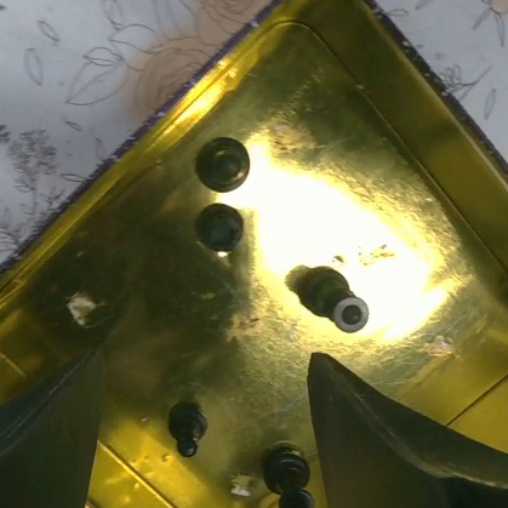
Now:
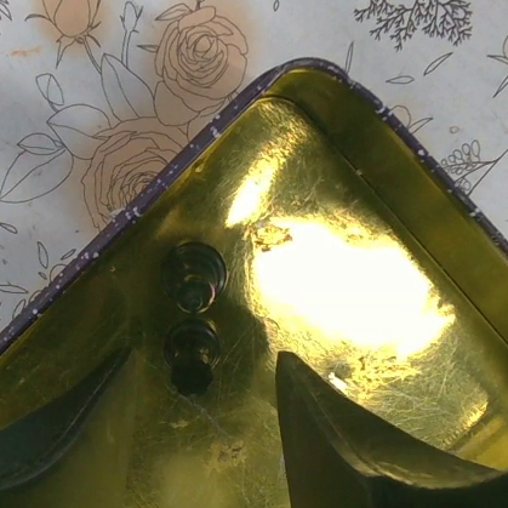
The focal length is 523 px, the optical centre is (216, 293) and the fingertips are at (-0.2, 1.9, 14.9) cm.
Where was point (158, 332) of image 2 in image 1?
[191, 216]
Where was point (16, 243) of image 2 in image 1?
[79, 138]
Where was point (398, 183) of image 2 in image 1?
[395, 93]
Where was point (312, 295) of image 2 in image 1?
[319, 190]
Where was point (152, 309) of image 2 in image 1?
[186, 196]
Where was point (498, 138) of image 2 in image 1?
[476, 64]
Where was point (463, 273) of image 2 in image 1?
[450, 178]
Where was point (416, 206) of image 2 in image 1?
[410, 115]
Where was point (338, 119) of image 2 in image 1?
[345, 36]
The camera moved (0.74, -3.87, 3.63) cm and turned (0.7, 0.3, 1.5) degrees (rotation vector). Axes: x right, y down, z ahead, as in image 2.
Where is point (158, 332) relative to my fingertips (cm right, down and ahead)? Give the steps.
Same point in image 1: (191, 216)
Lens distortion: small
Without the rotation = (191, 216) rotated by (-0.7, -0.3, -1.5) degrees = (186, 223)
Parallax in y = 223 - 332 = -109 px
Pixels from centre = 223 - 293 = -70 px
Depth = (focal length * move down - pixels from centre * move ahead) / parallax = (523 * (-3.87) - (-70) * 3.63) / (-109) = (-2024.01 - (-254.1)) / (-109) = -1769.91 / (-109) = 16.2 cm
Right of the camera = (x - centre x) * depth / focal length = (158 - 216) * 16.2 / 523 = -1.8 cm
Down from the camera = (y - centre y) * depth / focal length = (332 - 293) * 16.2 / 523 = 1.2 cm
From the fingertips = (right, down, depth) - fingertips = (-1.8, 1.2, 16.2) - (-0.2, 1.9, 14.9) = (-1.6, -0.7, 1.3) cm
Between the fingers? maybe
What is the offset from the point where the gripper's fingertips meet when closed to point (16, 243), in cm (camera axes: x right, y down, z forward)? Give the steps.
Same point in image 1: (79, 138)
Lens distortion: small
Without the rotation = (79, 138) rotated by (-0.7, -0.3, -1.5) degrees = (73, 148)
Parallax in y = 148 - 243 = -95 px
Pixels from centre = 148 - 293 = -145 px
Depth = (focal length * move down - pixels from centre * move ahead) / parallax = (523 * (-3.87) - (-145) * 3.63) / (-95) = (-2024.01 - (-526.35)) / (-95) = -1497.66 / (-95) = 15.8 cm
Right of the camera = (x - centre x) * depth / focal length = (16 - 216) * 15.8 / 523 = -6.0 cm
Down from the camera = (y - centre y) * depth / focal length = (243 - 293) * 15.8 / 523 = -1.5 cm
From the fingertips = (right, down, depth) - fingertips = (-6.0, -1.5, 15.8) - (-0.2, 1.9, 14.9) = (-5.8, -3.4, 0.9) cm
Between the fingers? no
